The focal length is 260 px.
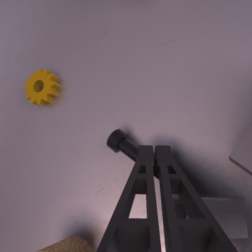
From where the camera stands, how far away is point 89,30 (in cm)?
17.3

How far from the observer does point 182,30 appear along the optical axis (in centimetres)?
14.9

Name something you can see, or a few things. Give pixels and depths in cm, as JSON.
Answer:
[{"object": "gear", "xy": [37, 86], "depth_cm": 17.8}, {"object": "bolt", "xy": [124, 145], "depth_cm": 14.2}, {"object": "USB stick", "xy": [224, 214], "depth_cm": 12.1}]

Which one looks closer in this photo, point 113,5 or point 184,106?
point 184,106

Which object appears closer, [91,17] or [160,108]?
[160,108]

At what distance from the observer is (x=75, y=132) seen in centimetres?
16.6

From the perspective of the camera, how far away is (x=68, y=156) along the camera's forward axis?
165 millimetres

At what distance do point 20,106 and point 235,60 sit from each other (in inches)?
5.59

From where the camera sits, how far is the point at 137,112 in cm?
15.2

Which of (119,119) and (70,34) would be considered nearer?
(119,119)

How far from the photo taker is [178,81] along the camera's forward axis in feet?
0.479

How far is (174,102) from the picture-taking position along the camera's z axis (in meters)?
0.145

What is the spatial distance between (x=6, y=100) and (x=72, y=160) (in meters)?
0.072

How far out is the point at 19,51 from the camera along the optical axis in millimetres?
194

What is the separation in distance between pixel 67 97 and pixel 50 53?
0.037 metres

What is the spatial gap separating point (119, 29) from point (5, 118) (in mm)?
102

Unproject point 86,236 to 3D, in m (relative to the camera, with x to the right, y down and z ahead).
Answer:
(-0.023, 0.065, 0.153)

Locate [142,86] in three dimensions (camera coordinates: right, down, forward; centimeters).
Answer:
(0.9, -2.3, 15.4)
